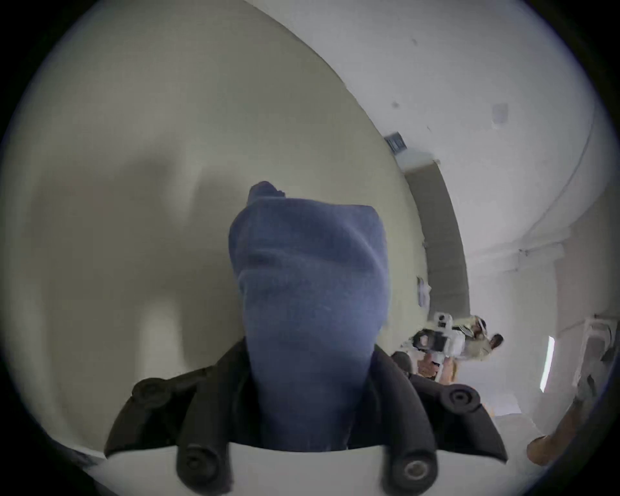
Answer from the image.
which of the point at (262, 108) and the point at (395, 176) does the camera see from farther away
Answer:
the point at (395, 176)
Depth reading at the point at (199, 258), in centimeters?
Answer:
12.3 cm
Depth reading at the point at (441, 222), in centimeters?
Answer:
101.7 cm
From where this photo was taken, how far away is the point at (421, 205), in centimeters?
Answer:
112.9 cm
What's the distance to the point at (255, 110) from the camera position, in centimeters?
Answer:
18.8 cm
